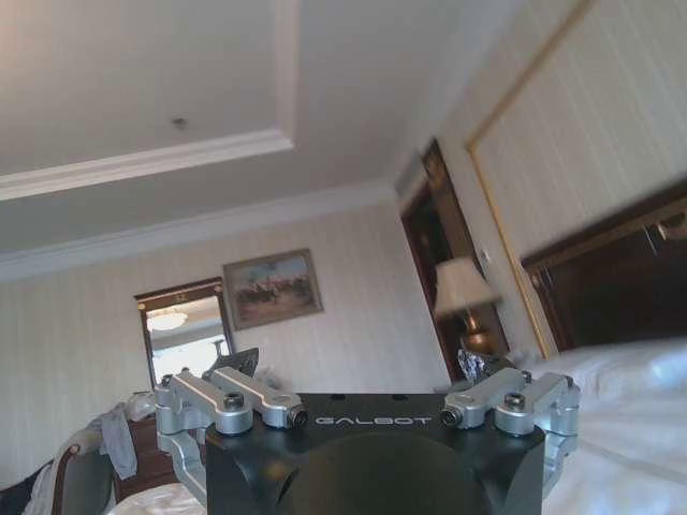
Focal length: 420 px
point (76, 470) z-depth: 2.72 meters
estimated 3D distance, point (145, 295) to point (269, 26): 2.52 meters
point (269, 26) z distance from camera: 2.16 meters
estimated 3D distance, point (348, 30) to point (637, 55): 1.32 meters
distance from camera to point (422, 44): 2.43 meters
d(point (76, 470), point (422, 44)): 3.44 meters
